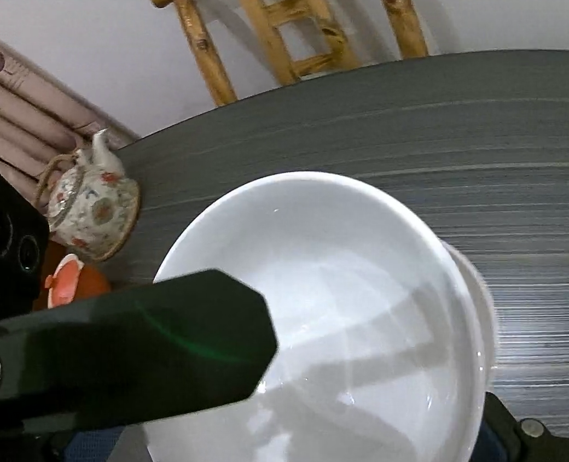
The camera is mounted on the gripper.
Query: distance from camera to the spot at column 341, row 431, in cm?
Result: 10.8 centimeters.
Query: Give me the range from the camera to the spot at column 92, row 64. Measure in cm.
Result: 67.4 centimeters.
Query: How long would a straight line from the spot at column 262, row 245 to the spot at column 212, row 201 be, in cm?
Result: 28.0 centimeters.
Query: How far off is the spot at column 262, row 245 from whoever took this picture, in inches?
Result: 4.5 inches.
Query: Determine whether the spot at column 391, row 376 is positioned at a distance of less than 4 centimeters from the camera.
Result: No.
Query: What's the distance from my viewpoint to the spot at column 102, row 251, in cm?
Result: 43.4 centimeters.
